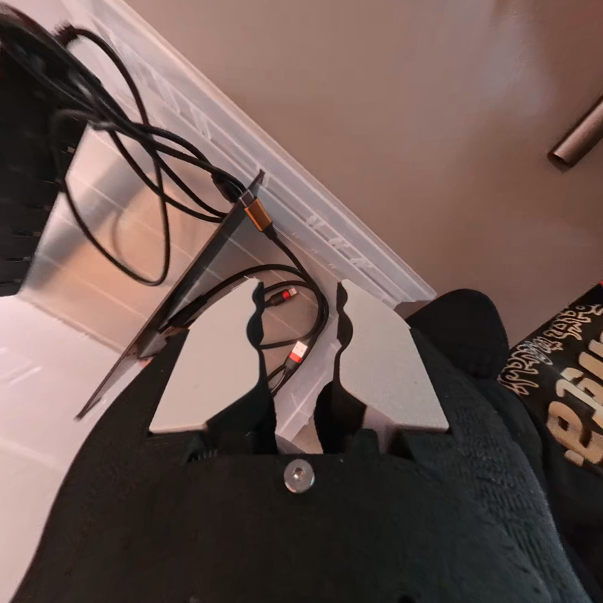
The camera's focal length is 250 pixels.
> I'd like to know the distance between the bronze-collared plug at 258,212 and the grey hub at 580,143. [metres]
roughly 0.353 metres
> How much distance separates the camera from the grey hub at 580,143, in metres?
roughly 0.265 metres
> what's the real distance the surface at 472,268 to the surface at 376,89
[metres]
roughly 0.208 metres
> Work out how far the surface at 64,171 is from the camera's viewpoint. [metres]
roughly 0.164 metres
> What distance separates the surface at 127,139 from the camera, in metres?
roughly 0.203 metres
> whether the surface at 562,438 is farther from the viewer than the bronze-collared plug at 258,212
yes
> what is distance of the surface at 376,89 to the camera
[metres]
roughly 0.233 metres
